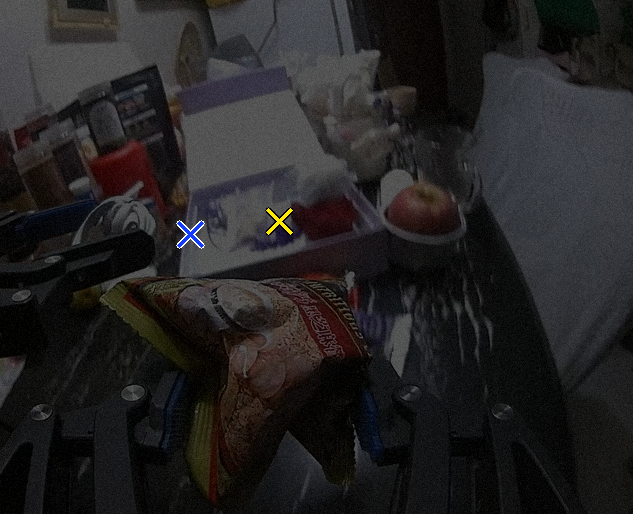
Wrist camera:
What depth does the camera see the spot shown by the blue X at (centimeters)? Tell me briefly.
The spot shown by the blue X sits about 39.0 cm away.
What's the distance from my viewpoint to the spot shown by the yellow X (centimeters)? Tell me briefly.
46.0 cm, roughly.
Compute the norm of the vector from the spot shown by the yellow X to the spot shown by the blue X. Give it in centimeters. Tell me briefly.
Looks like 12.9 cm.
